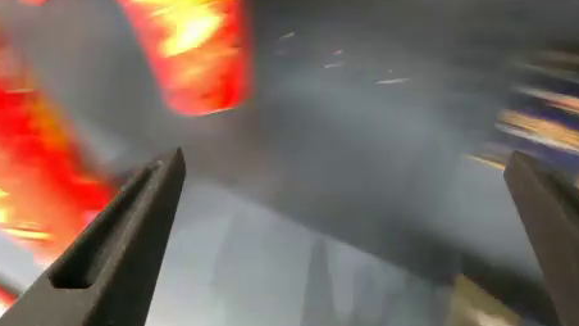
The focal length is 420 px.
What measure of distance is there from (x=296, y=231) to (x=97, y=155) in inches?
7.42

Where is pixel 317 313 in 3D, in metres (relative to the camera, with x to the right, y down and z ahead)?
(0.021, 0.110, 0.302)

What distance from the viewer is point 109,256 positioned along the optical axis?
3.30 inches

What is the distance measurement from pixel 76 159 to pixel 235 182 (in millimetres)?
135

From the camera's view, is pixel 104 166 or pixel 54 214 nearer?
pixel 54 214

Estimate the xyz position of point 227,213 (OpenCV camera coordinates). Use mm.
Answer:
(-50, 42, 347)

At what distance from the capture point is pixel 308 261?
0.32m

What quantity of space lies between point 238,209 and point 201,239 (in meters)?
0.04

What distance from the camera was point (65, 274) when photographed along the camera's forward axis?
78 mm

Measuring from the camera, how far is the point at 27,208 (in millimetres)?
233

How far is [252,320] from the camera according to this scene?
0.30 m

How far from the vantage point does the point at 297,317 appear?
301 millimetres

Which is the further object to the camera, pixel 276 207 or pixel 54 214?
pixel 276 207

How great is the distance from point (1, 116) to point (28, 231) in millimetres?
72

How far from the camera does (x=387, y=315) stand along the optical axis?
0.954 feet

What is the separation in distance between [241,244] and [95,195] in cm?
11.7

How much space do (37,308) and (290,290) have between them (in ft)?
0.84

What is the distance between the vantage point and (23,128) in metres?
0.22

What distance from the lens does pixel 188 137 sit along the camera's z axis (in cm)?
37.8

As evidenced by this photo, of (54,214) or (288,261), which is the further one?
(288,261)

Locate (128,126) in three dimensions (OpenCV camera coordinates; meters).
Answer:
(-0.145, -0.033, 0.390)
